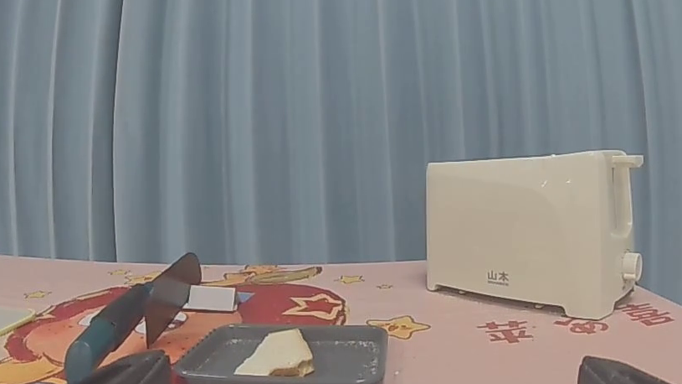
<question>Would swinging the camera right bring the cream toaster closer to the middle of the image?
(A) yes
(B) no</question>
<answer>(A)</answer>
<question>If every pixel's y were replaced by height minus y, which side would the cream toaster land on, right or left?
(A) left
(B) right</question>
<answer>(B)</answer>
